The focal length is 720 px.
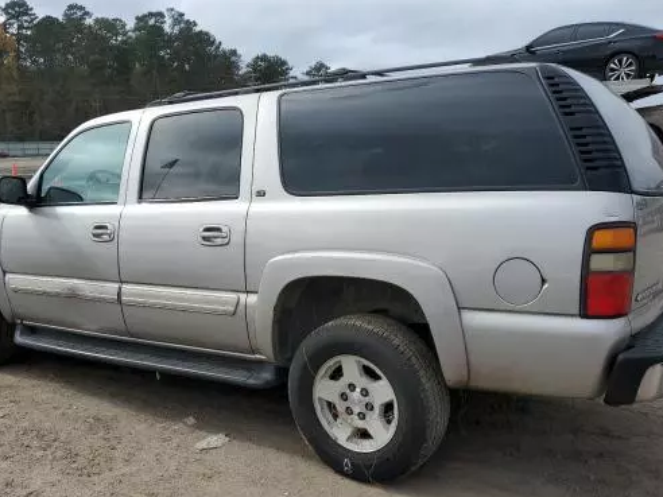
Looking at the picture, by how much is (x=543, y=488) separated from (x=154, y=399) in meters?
2.47

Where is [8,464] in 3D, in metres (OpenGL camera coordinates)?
(-1.65, -1.10, -3.64)

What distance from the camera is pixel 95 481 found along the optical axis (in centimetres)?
345

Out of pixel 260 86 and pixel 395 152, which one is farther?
pixel 260 86

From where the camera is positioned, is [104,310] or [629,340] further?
[104,310]

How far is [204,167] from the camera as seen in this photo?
4035 mm

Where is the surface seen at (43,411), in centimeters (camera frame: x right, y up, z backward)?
(-177, -100, -439)

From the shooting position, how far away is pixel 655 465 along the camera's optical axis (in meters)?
3.60

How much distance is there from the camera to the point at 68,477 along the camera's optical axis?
138 inches

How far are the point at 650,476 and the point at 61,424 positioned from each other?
319 centimetres

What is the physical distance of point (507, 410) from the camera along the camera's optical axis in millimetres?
4313

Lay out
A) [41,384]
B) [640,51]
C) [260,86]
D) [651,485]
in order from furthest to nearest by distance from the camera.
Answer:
[640,51] > [41,384] > [260,86] > [651,485]

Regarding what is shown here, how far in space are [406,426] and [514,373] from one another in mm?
535

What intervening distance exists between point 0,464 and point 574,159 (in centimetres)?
313

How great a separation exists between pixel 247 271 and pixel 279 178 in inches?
19.8

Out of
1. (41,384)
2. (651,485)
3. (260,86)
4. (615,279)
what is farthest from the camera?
(41,384)

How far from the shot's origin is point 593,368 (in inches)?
114

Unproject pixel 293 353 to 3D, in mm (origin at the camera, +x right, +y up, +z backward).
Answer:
(-203, -555, -3804)

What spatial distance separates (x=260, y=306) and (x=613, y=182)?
1.74m

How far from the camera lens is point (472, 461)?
3675 millimetres

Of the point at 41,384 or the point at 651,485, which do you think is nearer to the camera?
the point at 651,485

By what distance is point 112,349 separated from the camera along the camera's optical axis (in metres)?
4.44

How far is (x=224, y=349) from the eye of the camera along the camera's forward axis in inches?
154
